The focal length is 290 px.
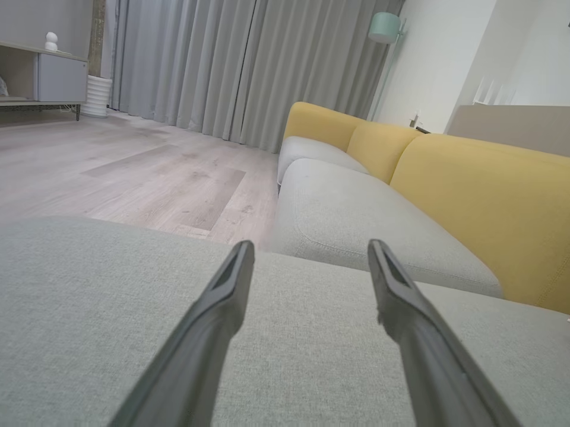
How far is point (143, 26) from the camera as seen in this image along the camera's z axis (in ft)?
10.671

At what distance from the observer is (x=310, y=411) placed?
0.197 m

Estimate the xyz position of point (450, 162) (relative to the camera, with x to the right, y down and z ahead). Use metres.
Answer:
(0.669, -0.207, 1.128)

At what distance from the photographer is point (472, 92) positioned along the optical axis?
167.8cm

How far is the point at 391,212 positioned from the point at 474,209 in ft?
0.998

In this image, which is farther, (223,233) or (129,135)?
(129,135)

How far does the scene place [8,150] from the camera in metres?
1.526

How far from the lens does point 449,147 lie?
1200 millimetres

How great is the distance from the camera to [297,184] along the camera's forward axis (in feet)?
3.403

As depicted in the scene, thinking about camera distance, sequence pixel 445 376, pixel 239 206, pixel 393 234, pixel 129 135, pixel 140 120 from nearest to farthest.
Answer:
pixel 445 376
pixel 393 234
pixel 239 206
pixel 129 135
pixel 140 120

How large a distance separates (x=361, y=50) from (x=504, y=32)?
1987 millimetres

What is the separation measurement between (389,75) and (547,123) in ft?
7.666

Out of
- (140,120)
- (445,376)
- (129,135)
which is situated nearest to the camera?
(445,376)

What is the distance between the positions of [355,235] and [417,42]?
2.691m

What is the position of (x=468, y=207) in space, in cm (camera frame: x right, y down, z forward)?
(62.7, -2.2, 94.3)

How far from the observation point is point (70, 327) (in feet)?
0.740

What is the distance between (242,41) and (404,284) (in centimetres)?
378.5

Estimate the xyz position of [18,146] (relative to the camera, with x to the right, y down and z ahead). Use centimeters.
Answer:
(-142.4, -35.8, 161.9)

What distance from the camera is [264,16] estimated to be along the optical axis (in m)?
3.221

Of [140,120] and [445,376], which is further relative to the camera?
[140,120]

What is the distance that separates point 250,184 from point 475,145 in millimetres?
1427

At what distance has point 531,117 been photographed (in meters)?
1.138

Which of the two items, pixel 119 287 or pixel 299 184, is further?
pixel 299 184
